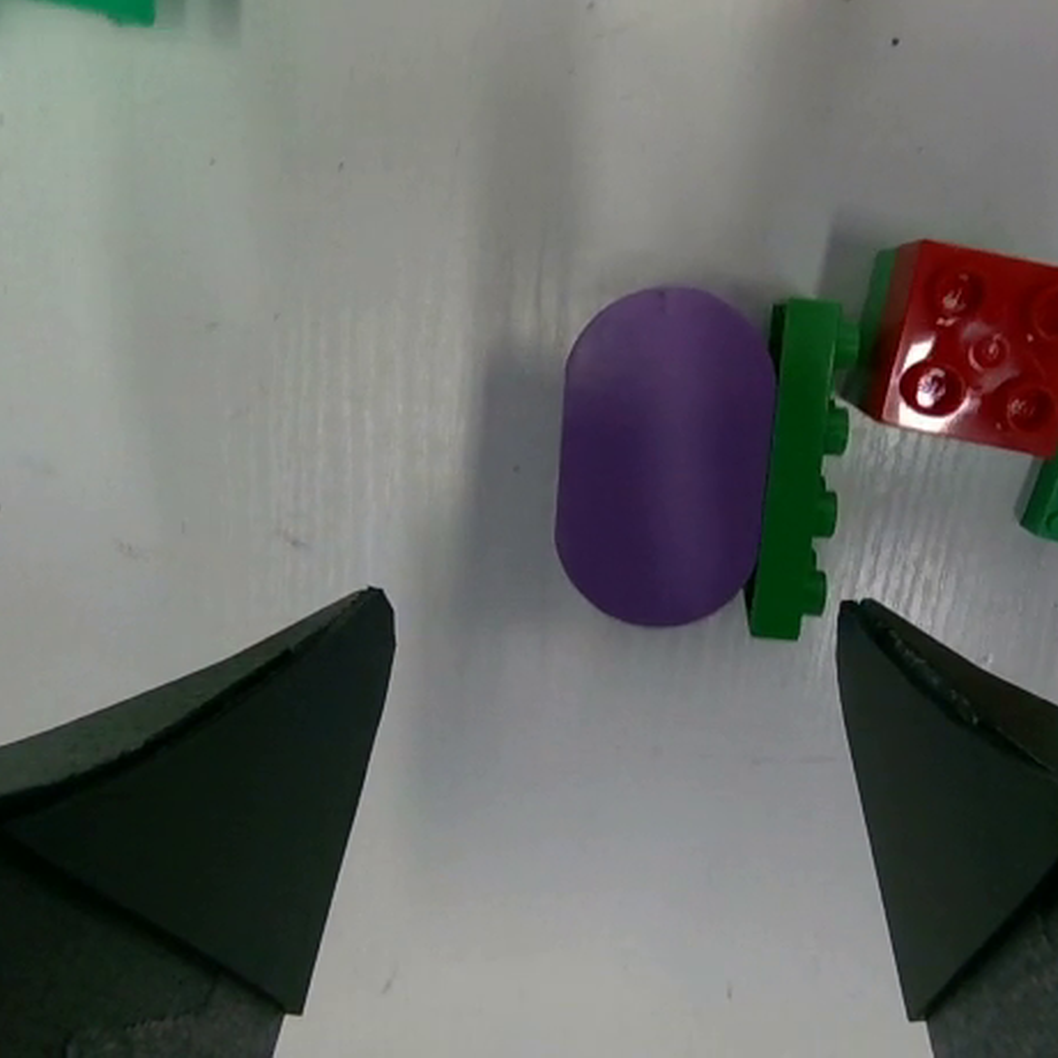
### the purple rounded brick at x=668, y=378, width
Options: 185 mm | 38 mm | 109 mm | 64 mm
38 mm

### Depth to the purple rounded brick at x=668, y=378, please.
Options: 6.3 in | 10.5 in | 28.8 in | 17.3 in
6.3 in

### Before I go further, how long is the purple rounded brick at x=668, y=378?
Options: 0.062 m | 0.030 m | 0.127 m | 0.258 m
0.062 m

